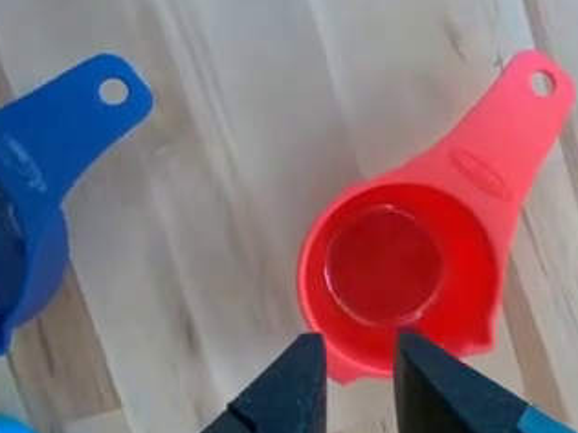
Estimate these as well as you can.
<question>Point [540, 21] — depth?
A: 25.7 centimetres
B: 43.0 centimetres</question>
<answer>A: 25.7 centimetres</answer>
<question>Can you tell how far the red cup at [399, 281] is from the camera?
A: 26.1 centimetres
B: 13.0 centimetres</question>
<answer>A: 26.1 centimetres</answer>
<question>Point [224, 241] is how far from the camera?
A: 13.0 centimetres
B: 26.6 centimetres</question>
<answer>B: 26.6 centimetres</answer>
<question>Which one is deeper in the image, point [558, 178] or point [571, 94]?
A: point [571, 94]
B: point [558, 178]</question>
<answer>B: point [558, 178]</answer>
